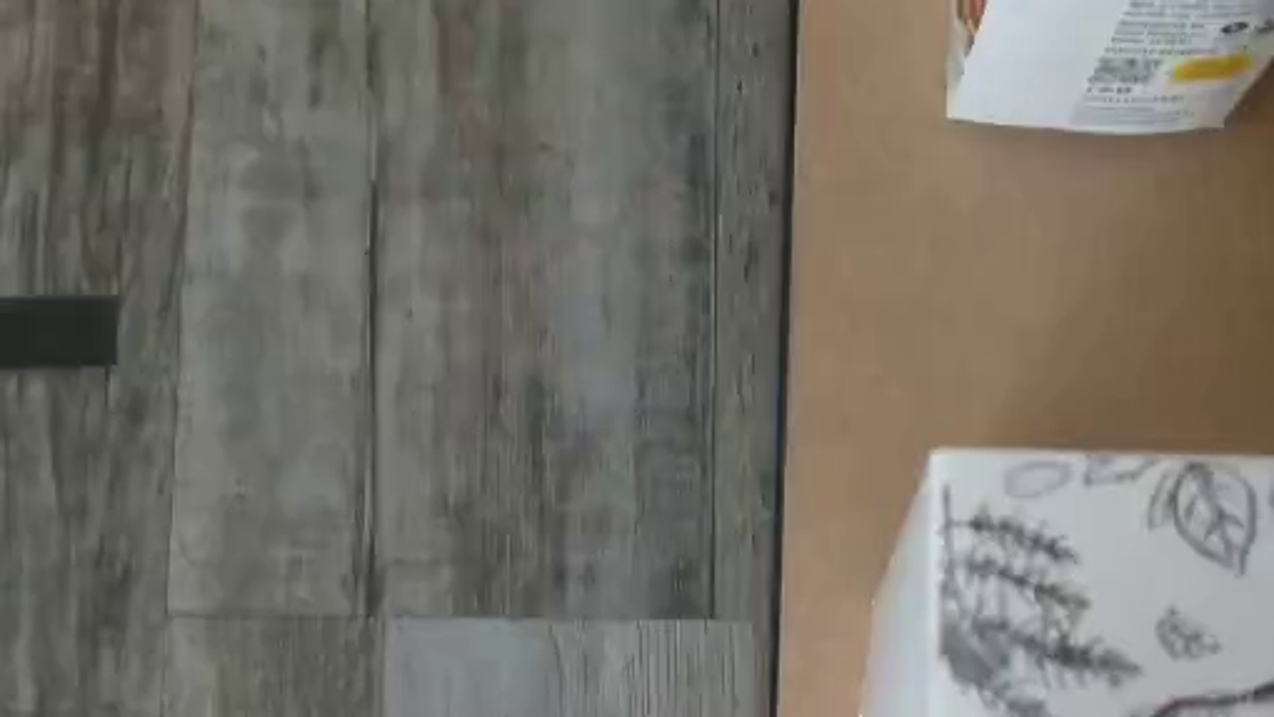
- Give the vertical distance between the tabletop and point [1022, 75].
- 0.028 m
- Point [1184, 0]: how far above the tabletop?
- 0.063 m
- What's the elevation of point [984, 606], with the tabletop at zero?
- 0.184 m
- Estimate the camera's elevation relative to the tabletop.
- 0.309 m
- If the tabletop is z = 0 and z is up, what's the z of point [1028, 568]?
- 0.184 m
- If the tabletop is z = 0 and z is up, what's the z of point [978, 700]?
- 0.184 m
